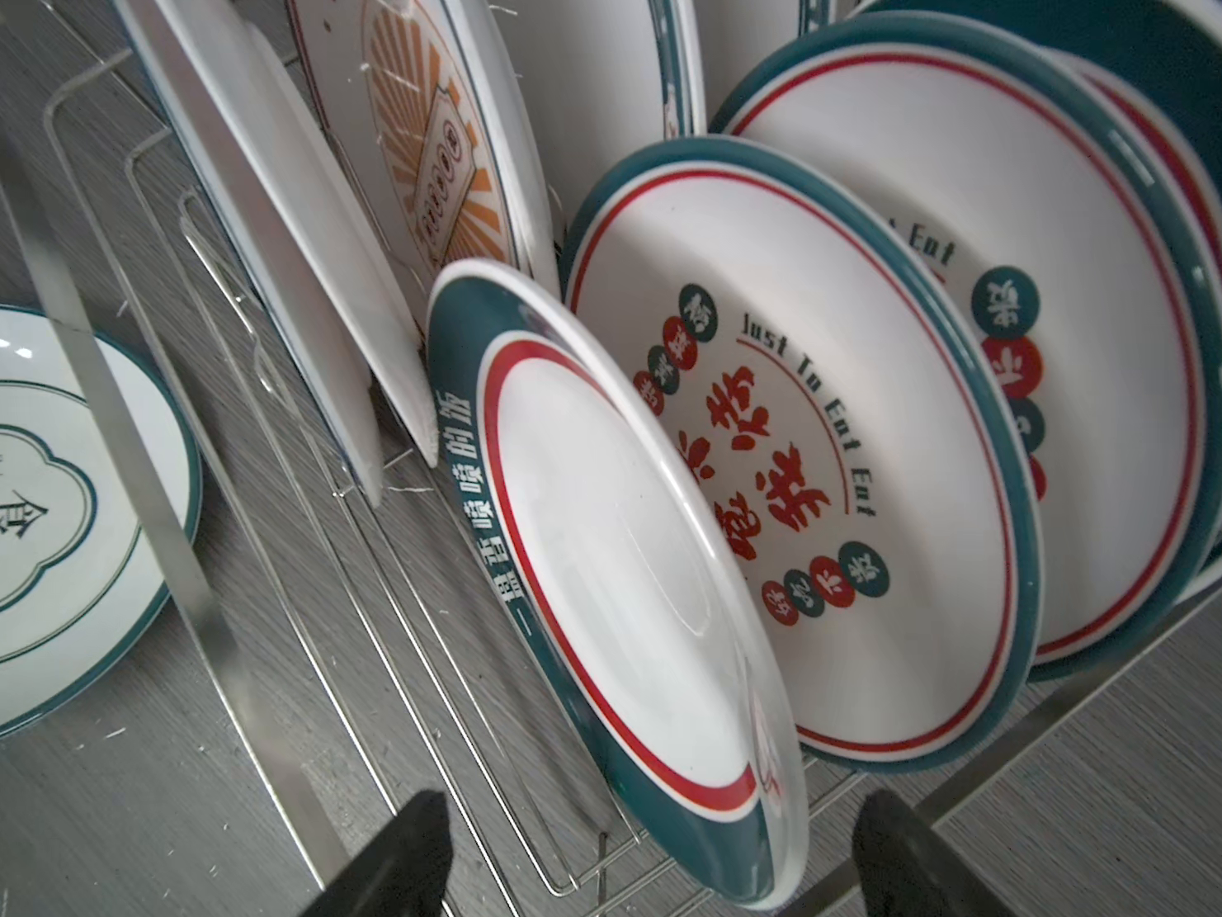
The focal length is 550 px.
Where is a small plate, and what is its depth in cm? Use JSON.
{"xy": [30, 572], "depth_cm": 27.1}
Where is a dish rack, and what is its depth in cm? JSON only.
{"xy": [607, 892], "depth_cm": 25.9}
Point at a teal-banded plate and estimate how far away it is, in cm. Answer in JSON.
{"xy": [1185, 49], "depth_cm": 10.5}
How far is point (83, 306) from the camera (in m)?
0.299
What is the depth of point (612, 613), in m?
0.194
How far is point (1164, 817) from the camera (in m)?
0.265
